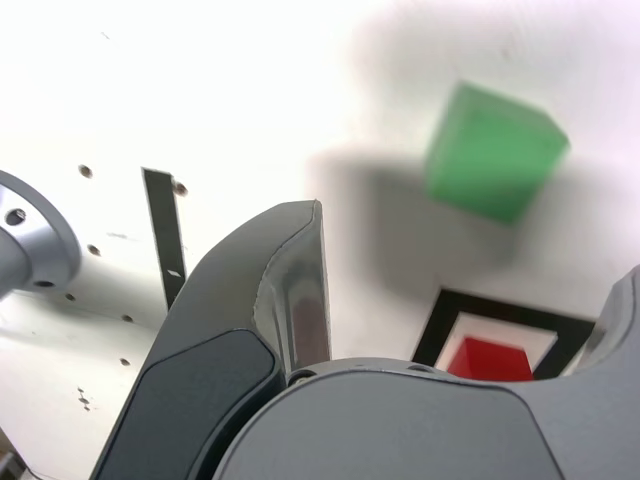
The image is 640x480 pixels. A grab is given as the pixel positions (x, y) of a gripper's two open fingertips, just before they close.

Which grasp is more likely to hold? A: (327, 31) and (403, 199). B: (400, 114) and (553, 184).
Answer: B

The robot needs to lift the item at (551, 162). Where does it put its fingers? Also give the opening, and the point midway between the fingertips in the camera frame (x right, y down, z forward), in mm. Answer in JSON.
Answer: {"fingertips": [[397, 95], [566, 184]], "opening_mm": 89, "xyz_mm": [75, -45, 176]}

